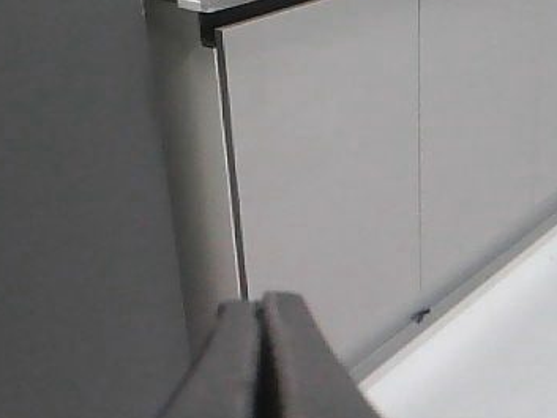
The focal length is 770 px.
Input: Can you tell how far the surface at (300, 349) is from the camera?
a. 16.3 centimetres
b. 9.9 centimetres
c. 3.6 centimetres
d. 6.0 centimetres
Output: b.
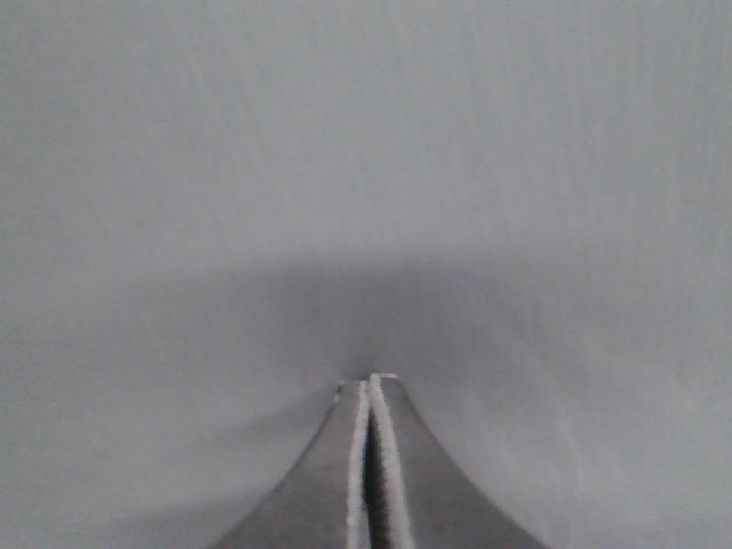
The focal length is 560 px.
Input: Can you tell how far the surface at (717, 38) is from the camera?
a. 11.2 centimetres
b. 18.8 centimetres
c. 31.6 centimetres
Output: a.
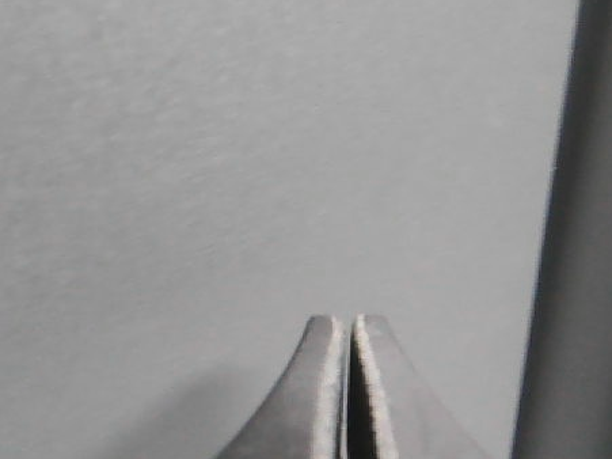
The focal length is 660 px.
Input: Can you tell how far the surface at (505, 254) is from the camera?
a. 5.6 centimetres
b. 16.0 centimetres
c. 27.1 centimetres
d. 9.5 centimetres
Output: c.
